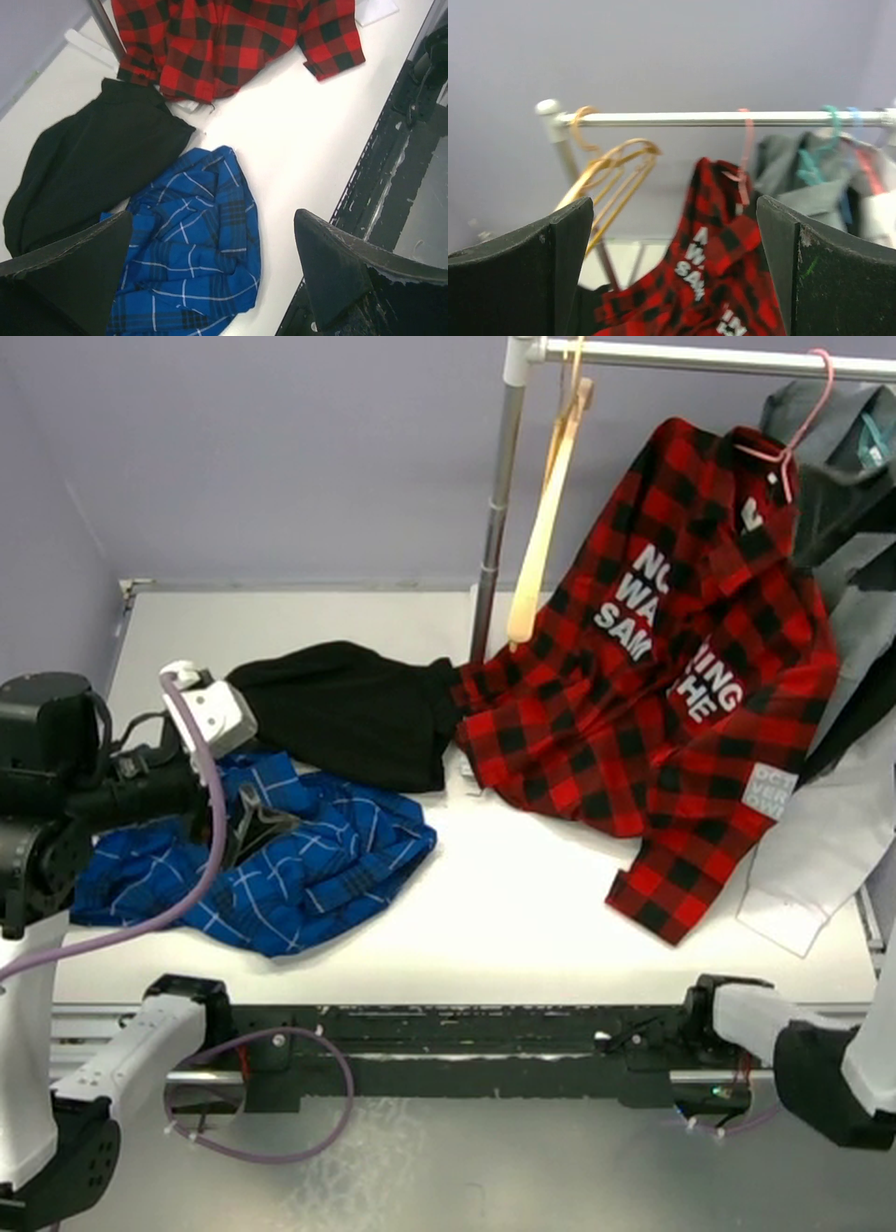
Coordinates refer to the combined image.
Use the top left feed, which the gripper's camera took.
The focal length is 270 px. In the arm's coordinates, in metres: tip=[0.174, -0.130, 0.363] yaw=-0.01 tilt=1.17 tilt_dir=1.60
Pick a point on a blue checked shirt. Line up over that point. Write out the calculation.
Blue checked shirt: pixel (196, 252)
Going straight down, the gripper lands at: (234, 248)
Gap right in the picture ≈ -0.060 m
Gap up in the picture ≈ -0.006 m
Picture right, in the arm's axes = (cos(yaw), sin(yaw)) = (cos(-0.01), sin(-0.01)) = (1.000, -0.010)
Picture up, in the arm's axes = (-sin(yaw), cos(yaw)) = (0.010, 1.000)
Move = gap right × picture right + gap up × picture up = -0.060 × (1.000, -0.010) + (-0.006) × (0.010, 1.000) = (-0.060, -0.005) m
Target = tip + move = (0.174, -0.130) + (-0.060, -0.005) = (0.114, -0.135) m
Length of the move = √((-0.060)² + (-0.005)²) = 0.060 m
Lined up before moving (within 0.02 m)? 0.060 ≥ 0.02, so no
